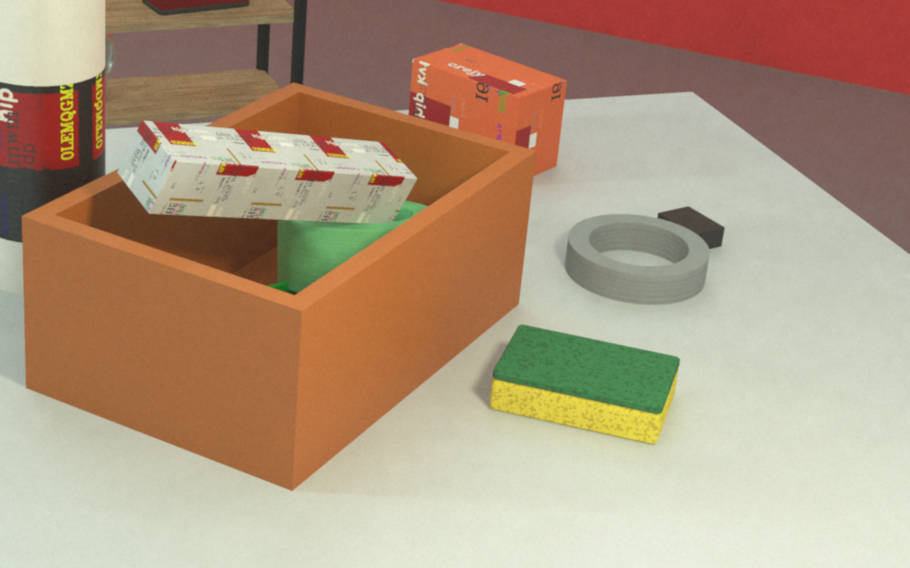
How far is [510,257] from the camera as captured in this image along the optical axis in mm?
1261

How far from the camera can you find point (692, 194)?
1.51 metres

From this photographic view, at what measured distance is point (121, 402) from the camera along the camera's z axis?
3.612 feet

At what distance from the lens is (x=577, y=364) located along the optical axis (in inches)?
45.96

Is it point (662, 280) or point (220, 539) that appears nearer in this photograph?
point (220, 539)

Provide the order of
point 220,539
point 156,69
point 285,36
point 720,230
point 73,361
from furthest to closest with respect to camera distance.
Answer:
point 285,36 > point 156,69 > point 720,230 > point 73,361 > point 220,539

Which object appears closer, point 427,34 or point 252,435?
point 252,435

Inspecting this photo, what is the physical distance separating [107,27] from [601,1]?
2.18 meters

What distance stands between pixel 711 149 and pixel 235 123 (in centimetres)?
52.3

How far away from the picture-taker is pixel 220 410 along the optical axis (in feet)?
3.49

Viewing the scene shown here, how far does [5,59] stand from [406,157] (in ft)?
0.94

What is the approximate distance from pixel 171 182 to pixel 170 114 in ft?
5.43

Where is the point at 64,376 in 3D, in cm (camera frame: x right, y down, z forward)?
(-24.2, 5.8, 111.7)

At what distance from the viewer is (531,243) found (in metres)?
1.39

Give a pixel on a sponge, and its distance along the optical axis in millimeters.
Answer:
[585,383], 1146 millimeters

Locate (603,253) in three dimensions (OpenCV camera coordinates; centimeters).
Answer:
(11.5, -2.4, 139.1)

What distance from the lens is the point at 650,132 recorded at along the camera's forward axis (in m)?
1.63

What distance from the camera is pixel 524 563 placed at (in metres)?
1.01
